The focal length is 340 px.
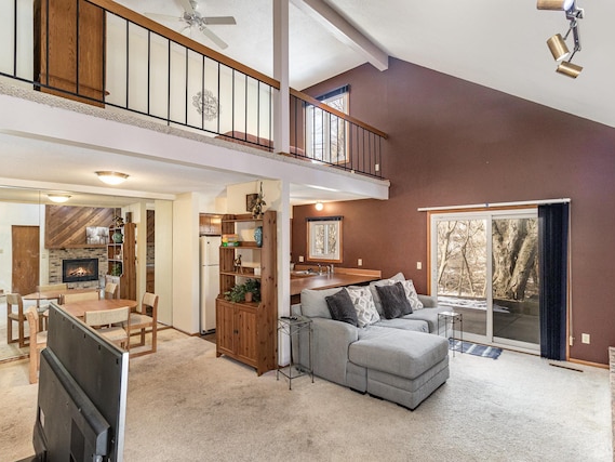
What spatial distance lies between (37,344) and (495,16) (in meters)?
5.51

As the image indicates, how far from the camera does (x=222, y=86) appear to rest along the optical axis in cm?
663

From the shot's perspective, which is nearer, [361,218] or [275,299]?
[275,299]

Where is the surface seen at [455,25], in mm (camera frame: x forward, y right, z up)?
(3367, 1509, 2085)

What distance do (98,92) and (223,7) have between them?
2.82 metres

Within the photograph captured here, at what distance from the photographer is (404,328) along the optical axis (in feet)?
13.8

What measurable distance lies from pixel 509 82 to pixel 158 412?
5151 mm

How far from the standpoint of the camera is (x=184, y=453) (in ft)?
8.24

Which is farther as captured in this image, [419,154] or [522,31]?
[419,154]

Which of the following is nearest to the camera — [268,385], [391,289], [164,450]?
[164,450]

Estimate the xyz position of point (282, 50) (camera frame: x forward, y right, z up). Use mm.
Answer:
(4150, -299, 2218)

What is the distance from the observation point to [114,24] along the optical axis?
5.11 metres

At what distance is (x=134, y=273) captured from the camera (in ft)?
21.0

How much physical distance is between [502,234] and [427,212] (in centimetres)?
116

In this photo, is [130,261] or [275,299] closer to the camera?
[275,299]

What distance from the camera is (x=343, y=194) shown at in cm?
549

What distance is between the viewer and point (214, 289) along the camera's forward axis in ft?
18.7

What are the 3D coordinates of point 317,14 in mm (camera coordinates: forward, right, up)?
(4651, 142, 2988)

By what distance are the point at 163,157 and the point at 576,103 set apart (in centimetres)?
422

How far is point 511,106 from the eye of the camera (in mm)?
4636

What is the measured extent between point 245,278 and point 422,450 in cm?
286

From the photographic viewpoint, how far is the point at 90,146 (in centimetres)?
259

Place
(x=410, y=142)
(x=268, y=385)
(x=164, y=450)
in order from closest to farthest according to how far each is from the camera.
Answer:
(x=164, y=450) → (x=268, y=385) → (x=410, y=142)
